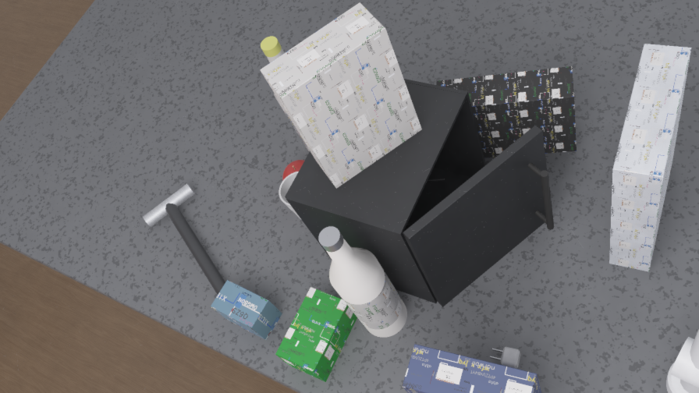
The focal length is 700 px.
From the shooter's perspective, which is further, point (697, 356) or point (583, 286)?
point (583, 286)

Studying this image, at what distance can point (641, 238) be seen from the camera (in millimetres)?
1007

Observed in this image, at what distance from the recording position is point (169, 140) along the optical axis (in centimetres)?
153.4

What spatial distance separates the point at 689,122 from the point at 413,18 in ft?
1.943

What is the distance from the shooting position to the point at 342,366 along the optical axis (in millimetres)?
1163

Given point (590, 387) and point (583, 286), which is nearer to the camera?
point (590, 387)

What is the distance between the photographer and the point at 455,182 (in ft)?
4.155

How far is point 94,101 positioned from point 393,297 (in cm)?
96.5

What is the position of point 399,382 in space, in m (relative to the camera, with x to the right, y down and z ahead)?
(0.079, 0.296, 1.122)

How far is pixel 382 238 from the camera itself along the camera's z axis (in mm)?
1005

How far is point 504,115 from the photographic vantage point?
1163 mm

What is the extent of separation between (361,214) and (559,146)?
0.436 m

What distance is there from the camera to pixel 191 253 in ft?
4.428

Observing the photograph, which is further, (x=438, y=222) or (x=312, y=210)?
(x=312, y=210)

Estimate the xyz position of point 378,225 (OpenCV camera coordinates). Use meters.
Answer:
(0.040, 0.040, 0.972)

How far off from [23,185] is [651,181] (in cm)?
132.8

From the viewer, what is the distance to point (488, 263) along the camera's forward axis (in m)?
1.153
